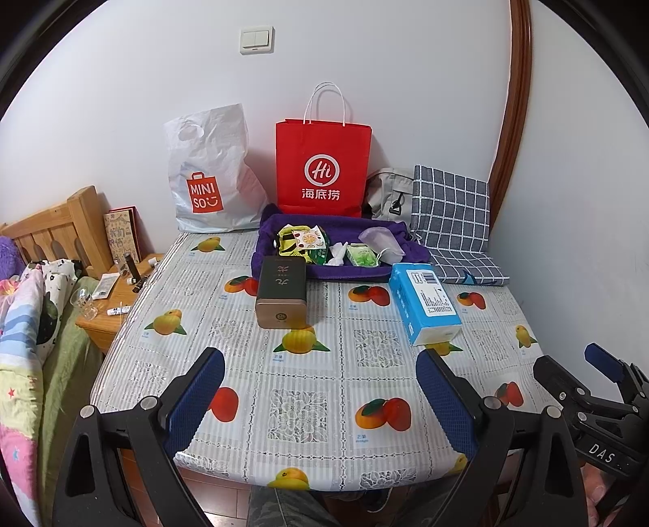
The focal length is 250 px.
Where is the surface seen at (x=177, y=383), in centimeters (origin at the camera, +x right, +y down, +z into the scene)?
(-5.3, 3.8, 7.6)

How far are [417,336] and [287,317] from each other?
0.21 m

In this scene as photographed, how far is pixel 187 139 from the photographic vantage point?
0.41m

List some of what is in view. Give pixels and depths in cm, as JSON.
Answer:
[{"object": "pale translucent cup", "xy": [383, 241], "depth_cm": 54.0}, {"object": "dark tin box", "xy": [280, 297], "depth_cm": 38.0}, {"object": "white plastic bag", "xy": [210, 174], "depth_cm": 47.2}, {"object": "grey bag", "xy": [387, 195], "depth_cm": 63.1}, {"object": "red paper bag", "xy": [323, 168], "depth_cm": 56.6}, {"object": "desk", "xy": [312, 365], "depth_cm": 36.4}]

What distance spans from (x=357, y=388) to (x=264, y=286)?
0.21 metres

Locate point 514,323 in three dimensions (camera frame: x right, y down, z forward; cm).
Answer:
(45.3, 9.8, 45.0)

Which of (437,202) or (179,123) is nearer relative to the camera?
(179,123)

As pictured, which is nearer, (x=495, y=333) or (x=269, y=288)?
(x=269, y=288)

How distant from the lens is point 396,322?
0.44m

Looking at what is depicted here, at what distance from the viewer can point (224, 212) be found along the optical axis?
54.5 cm

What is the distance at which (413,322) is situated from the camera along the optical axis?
0.39m

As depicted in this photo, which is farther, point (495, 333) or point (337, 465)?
point (495, 333)

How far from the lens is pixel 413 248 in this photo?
21.99 inches

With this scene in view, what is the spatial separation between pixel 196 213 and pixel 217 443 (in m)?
0.51

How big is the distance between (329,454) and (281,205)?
57.7 cm

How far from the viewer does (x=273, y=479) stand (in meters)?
0.23

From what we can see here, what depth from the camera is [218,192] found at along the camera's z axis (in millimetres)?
505

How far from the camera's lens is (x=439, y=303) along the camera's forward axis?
0.40 m
